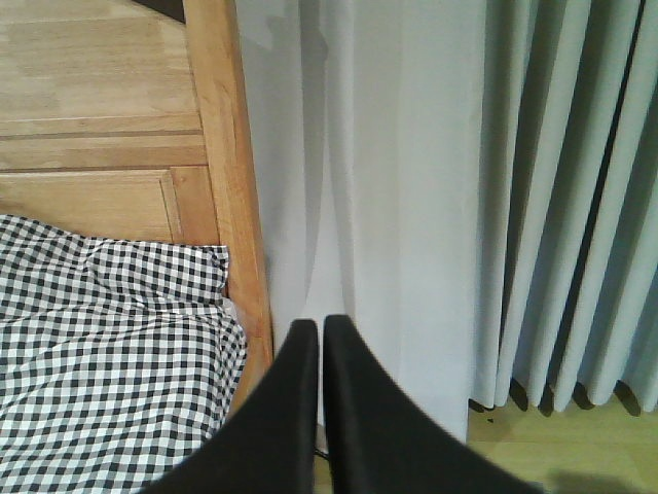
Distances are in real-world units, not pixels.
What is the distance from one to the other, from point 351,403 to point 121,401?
0.68 metres

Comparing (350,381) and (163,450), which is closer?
(350,381)

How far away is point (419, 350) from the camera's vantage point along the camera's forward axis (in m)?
1.03

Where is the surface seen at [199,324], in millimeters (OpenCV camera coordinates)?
(-181, 151, 781)

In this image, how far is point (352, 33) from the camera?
78.7cm

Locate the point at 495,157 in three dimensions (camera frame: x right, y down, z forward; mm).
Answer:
(339, -130, 986)

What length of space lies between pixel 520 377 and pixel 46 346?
1.07 meters

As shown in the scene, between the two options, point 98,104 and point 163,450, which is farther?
point 98,104

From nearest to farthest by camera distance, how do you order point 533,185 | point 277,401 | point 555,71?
1. point 277,401
2. point 555,71
3. point 533,185

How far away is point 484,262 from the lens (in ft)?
3.55

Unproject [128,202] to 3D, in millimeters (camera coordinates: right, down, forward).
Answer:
(-325, -40, 874)

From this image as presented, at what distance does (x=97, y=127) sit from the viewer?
0.82 metres

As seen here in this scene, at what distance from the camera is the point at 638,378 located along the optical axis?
1250 millimetres

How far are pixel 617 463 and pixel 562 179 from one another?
659 mm

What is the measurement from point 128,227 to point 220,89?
1.008 feet

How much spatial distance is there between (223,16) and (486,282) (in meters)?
0.75

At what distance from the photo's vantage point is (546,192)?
1014 millimetres

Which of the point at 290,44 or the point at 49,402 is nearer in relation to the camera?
the point at 49,402

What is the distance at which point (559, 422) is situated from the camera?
1260 millimetres

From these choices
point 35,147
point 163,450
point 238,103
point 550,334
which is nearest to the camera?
point 163,450

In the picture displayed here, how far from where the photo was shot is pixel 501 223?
40.70 inches

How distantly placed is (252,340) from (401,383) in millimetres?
333

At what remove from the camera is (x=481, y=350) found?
119.1cm
